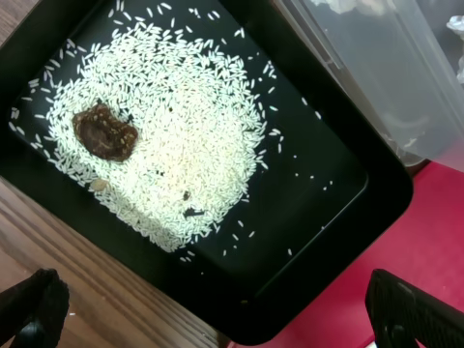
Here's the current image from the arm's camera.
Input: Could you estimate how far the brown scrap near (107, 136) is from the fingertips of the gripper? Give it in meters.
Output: About 0.145 metres straight-line.
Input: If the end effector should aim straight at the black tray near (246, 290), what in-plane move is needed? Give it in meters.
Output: I'd say 0.026 metres right and 0.145 metres down.
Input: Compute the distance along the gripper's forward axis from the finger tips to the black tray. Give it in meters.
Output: Roughly 0.137 metres.
